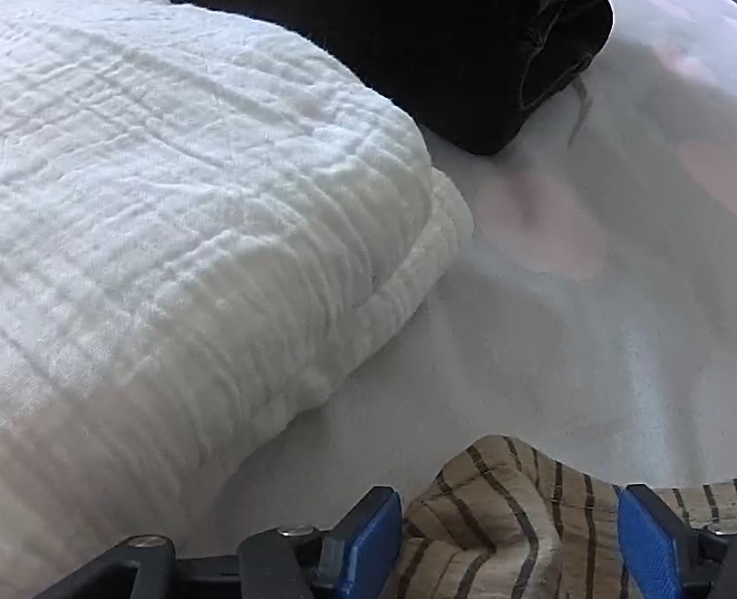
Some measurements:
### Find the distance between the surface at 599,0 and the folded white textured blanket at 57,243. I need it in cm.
Approx. 35.6 cm

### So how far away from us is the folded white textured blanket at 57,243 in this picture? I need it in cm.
Approx. 13.0 cm

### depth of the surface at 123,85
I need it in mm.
Approx. 165 mm

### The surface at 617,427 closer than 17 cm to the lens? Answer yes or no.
No

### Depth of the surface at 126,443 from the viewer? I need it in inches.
Approx. 4.7 in

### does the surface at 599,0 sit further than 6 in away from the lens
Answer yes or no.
Yes

